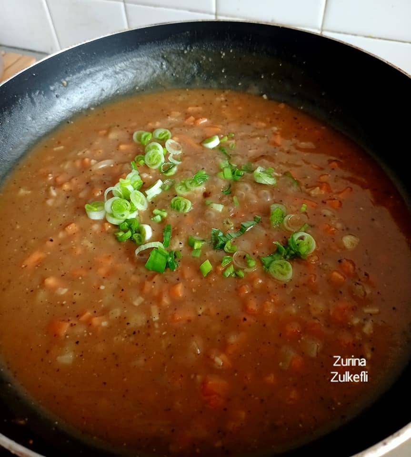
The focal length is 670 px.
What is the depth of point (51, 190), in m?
0.435
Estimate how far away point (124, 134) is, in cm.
47.6
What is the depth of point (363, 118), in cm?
46.3
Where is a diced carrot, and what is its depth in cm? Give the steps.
Location: (215, 391)
Opposite edges: (213, 374), (216, 407)
Span in the image = sqrt((216 - 213)**2 + (407 - 374)**2) = 33 px
Actual span ~ 1.7 cm
Distance = focal length * actual span / span in the image = 670 * 1.7 / 33 = 34.5 cm
